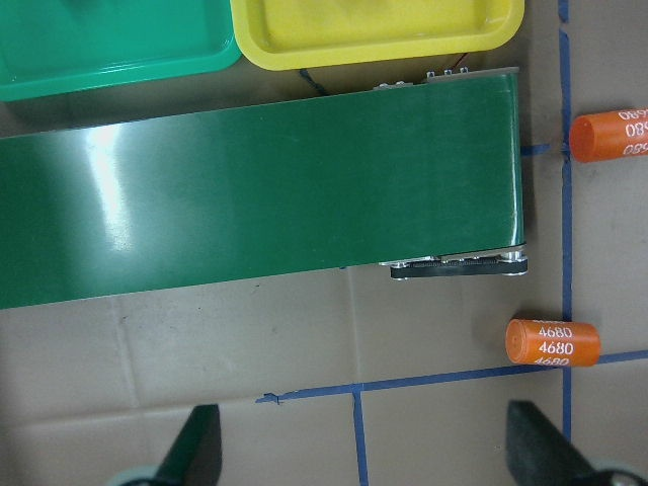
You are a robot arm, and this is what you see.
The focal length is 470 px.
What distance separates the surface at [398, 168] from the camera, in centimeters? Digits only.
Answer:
41.0
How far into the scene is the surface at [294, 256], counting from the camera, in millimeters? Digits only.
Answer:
420
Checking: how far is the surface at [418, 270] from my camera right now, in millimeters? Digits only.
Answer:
447
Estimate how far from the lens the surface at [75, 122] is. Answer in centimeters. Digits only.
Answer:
46.0
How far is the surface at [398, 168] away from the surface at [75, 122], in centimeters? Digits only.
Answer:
32.0
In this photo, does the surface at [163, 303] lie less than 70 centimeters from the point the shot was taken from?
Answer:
Yes.
